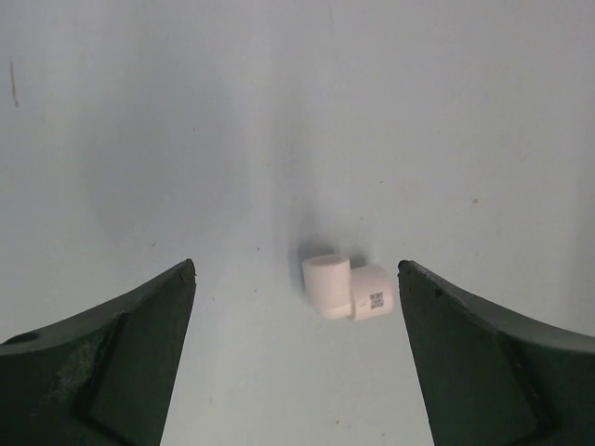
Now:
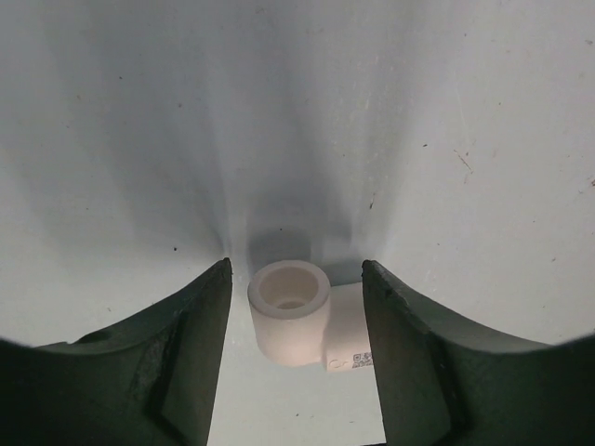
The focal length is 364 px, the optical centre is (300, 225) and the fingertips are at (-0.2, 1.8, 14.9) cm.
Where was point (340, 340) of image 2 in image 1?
[360, 286]
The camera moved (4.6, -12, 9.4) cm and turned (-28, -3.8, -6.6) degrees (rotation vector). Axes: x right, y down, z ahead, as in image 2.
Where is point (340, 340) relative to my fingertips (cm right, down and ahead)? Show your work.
Same point in image 1: (360, 286)
Lens distortion: small
With the camera's turn undone = (360, 286) rotated by (28, 3.8, 6.6) degrees = (391, 112)
Parallax in y = 112 - 340 = -228 px
Pixels from centre = 112 - 225 = -113 px
Depth = (focal length · move down - pixels from centre · move ahead) / parallax = (364 · (-12) - (-113) · 9.4) / (-228) = (-4368 - (-1062.2)) / (-228) = -3305.8 / (-228) = 14.5 cm
Right of the camera = (x - centre x) · depth / focal length = (340 - 300) · 14.5 / 364 = 1.6 cm
Down from the camera = (y - centre y) · depth / focal length = (340 - 225) · 14.5 / 364 = 4.6 cm
Offset = (right, down, depth) - fingertips = (1.6, 4.6, 14.5) - (-0.2, 1.8, 14.9) = (1.8, 2.8, -0.4) cm
Between the fingers? maybe
